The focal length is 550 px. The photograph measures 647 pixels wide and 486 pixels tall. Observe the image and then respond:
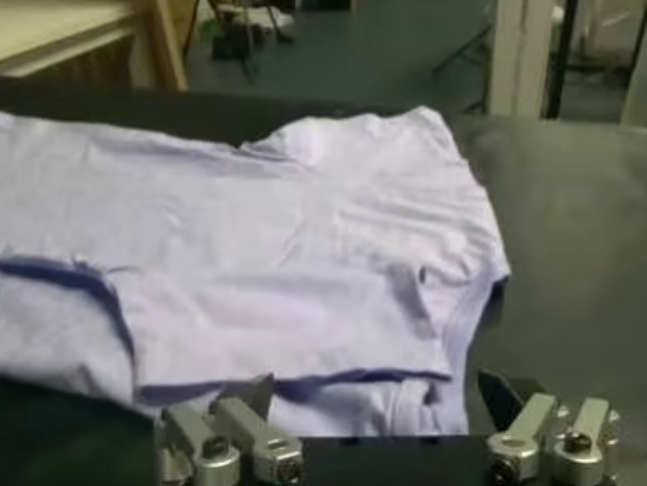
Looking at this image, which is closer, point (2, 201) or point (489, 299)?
point (489, 299)

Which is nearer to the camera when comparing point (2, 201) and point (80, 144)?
point (2, 201)

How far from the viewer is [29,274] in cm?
35.2

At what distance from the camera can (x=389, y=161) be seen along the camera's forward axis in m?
0.479

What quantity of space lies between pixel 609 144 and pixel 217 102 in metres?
0.413

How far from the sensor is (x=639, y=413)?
250 millimetres

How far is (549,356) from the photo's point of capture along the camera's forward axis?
28.4 centimetres

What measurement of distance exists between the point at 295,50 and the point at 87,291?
3.852m

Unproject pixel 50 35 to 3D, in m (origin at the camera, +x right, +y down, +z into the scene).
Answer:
(-0.506, -0.384, 1.050)

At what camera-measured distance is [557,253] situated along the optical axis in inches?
14.16

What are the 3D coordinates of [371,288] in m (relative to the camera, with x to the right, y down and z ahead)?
(0.029, 0.027, 0.323)

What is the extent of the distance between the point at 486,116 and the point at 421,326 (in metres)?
0.344

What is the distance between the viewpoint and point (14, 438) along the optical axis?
0.856 feet

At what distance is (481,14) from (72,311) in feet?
16.176

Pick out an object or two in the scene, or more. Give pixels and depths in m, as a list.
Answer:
- shirt (232,237): 0.386 m

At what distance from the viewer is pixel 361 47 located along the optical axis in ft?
12.888

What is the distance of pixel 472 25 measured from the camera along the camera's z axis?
14.034 feet

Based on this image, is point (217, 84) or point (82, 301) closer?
point (82, 301)
